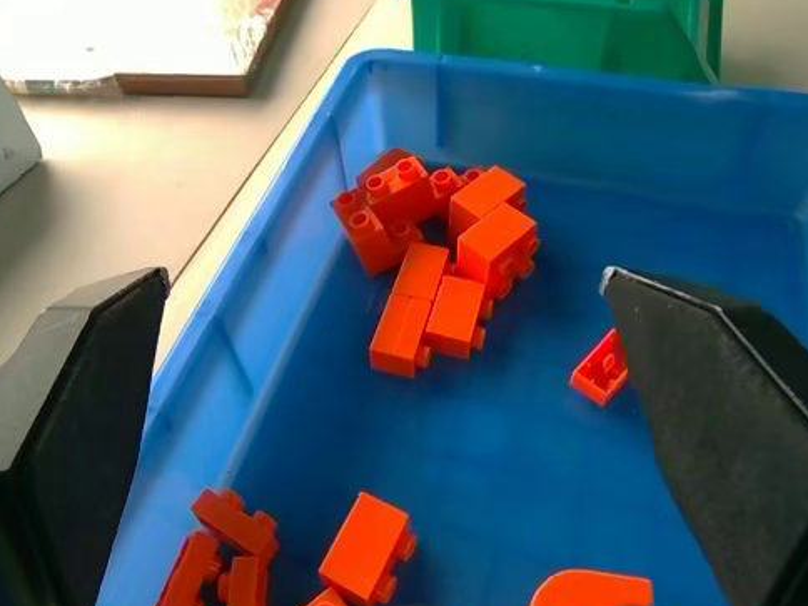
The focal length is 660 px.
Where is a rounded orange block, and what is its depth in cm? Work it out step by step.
Pixel: (573, 605)
Opposite edges: (531, 602), (651, 602)
Size in the image = 651 - 531 = 120 px
Real size: about 3.1 cm
Distance from the camera = focal length * real size / size in the image = 660 * 3.1 / 120 = 17.1 cm
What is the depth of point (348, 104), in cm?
29.5
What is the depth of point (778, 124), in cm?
26.7
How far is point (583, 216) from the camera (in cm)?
30.2
